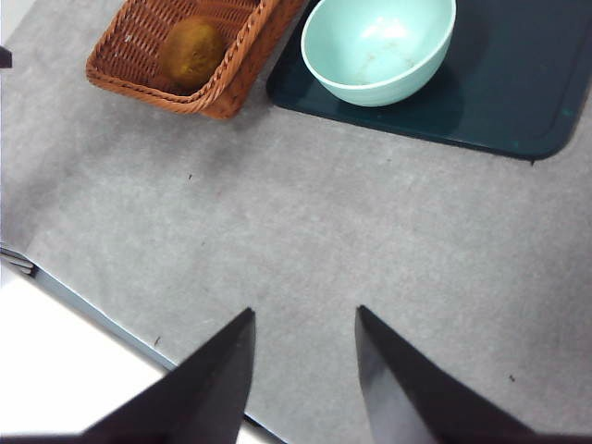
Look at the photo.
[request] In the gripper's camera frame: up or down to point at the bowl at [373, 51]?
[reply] up
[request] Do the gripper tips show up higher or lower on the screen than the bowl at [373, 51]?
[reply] lower
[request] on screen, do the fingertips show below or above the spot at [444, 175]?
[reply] below
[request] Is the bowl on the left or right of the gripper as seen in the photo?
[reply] right
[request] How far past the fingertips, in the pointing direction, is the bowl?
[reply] 30.8 cm
